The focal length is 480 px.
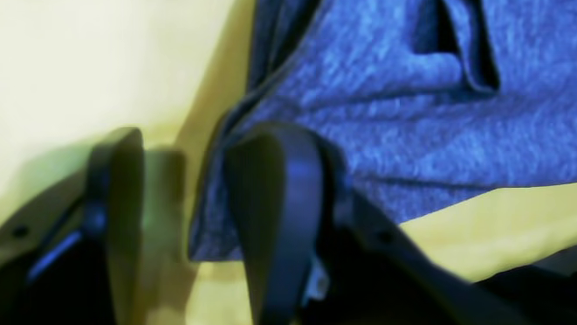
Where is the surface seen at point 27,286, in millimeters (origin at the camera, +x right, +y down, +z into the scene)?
(-40, 19, 67)

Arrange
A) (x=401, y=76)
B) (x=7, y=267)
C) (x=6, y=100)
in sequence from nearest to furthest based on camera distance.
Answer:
(x=7, y=267) → (x=6, y=100) → (x=401, y=76)

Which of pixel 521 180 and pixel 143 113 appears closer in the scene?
pixel 143 113

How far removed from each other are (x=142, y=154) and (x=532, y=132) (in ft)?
0.533

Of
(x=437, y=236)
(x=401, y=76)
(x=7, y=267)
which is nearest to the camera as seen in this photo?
(x=7, y=267)

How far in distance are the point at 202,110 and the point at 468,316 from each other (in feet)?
0.279

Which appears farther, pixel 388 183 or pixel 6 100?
pixel 388 183

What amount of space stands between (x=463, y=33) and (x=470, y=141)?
4.2 centimetres

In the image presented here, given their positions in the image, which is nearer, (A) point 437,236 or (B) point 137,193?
(B) point 137,193

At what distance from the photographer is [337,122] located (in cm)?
13.8

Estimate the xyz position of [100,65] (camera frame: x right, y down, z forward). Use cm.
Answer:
(-4.5, -2.3, 11.0)

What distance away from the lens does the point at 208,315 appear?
14.5 centimetres

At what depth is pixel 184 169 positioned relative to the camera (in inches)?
5.09

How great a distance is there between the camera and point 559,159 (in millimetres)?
218

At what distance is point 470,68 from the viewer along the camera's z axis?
0.169 metres

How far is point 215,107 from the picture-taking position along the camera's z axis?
131mm

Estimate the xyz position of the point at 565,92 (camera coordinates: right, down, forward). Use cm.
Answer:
(11.0, -2.8, 21.3)

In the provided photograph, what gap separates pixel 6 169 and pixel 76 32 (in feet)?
0.118

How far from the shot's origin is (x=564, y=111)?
21.9 centimetres

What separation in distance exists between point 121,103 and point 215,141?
0.089 ft

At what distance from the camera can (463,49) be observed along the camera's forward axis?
0.547ft

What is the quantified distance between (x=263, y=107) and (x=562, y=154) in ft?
0.497

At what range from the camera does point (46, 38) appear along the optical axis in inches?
4.03
